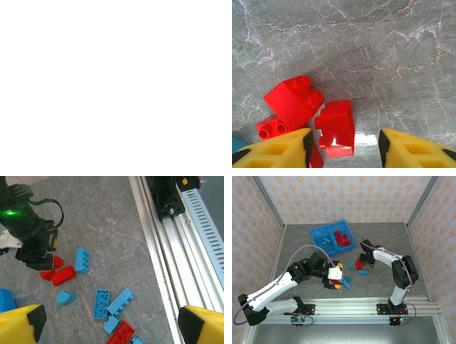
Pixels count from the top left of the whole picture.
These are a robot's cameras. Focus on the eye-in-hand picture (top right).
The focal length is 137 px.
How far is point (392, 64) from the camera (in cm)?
11.1
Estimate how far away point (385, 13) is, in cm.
10.5
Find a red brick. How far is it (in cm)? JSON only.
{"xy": [337, 128], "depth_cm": 9.0}
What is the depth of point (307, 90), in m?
0.104
